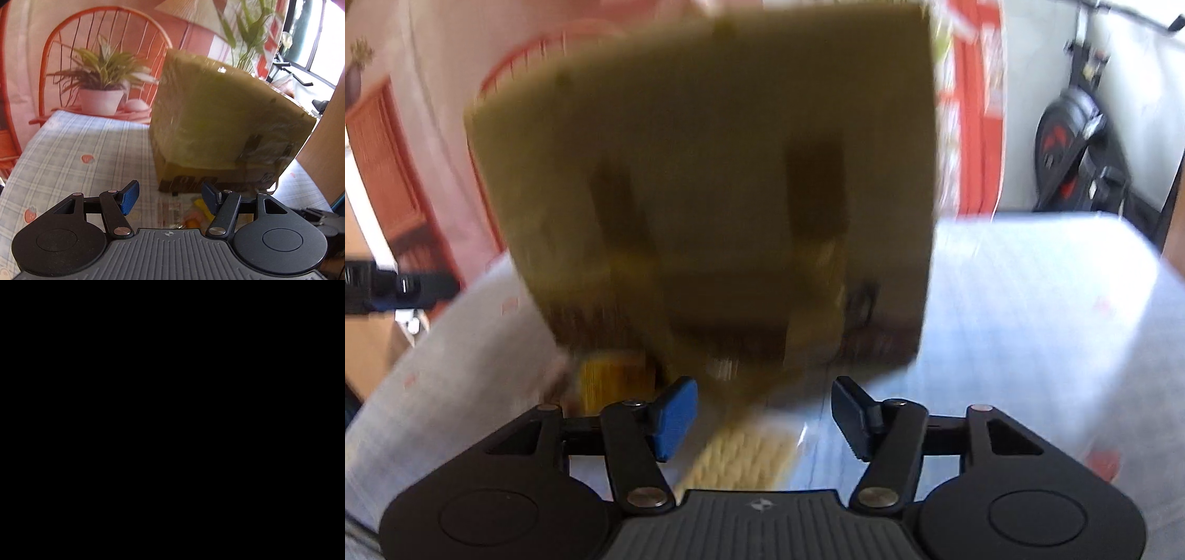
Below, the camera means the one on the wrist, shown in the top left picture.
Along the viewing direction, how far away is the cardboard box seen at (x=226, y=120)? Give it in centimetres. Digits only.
18.1
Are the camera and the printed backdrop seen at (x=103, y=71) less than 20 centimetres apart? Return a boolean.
False
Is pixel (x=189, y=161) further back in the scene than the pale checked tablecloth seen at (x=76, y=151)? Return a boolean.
False
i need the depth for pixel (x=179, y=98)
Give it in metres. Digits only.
0.191
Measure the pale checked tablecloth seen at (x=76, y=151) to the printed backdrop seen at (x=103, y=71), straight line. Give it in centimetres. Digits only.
23.6
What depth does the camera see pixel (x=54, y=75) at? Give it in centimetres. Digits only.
32.7
